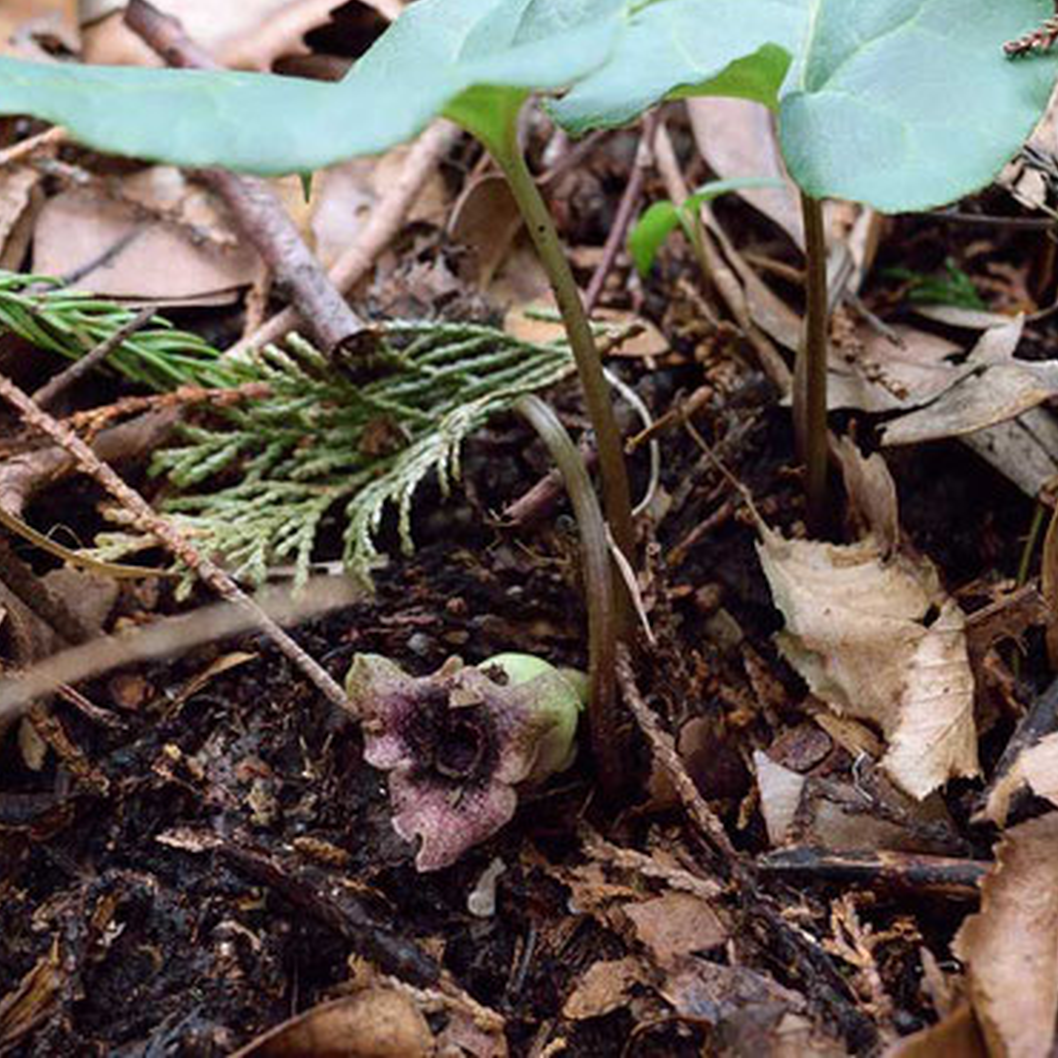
Is the spot at 347,418 at a shallower depth than the wild ginger plant? Yes or no?

no

Which of the plant stem seen at 576,335 and the spot at 893,350 is the camera farther from?

the spot at 893,350

Compute the depth of the spot at 493,238 in camera coordinates.

37.7 centimetres

How far back from the lens is the spot at 72,181?

37.4 centimetres

